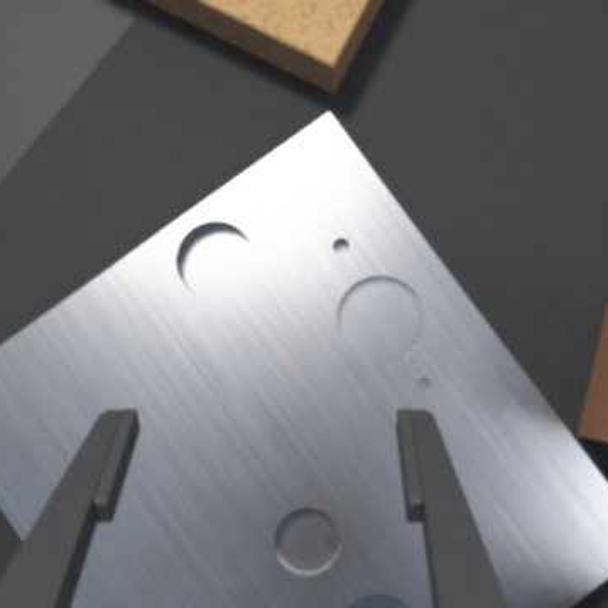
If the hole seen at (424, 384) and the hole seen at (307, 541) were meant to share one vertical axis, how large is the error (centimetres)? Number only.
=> 7
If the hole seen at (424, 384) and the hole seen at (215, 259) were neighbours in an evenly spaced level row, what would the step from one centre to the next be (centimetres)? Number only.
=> 8
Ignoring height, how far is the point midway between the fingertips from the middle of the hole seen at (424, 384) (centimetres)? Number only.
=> 4
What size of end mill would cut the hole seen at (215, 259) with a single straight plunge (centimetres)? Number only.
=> 3
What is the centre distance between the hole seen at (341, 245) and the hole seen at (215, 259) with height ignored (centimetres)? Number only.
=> 4
